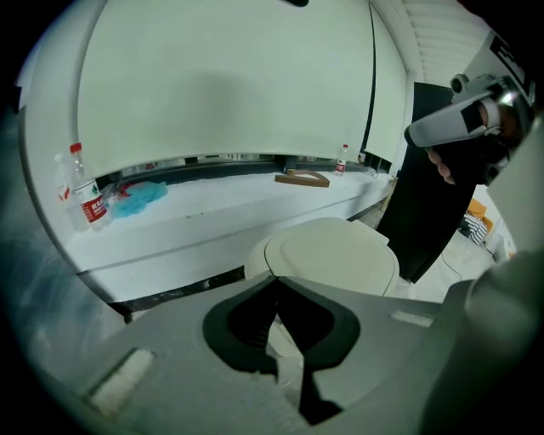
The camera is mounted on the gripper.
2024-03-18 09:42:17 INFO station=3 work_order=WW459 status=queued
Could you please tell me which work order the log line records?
The log line records work order WW459.
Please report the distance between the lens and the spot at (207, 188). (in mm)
435 mm
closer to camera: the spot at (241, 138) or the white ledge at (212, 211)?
The white ledge at (212, 211)
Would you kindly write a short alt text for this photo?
Wide-angle view past a black-tipped gripper towards a white window ledge with plastic bottles on it.
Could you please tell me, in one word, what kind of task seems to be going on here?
Manipulation
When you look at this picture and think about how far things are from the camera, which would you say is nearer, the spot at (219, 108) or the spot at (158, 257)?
The spot at (158, 257)
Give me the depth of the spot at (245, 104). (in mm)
382 mm
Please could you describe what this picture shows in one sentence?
A fisheye camera looks past a gripper with black fingers at a rounded, pale-lidded object, with a white ledge behind it holding bottles, a crumpled blue item and a brown object beneath pale blinds.
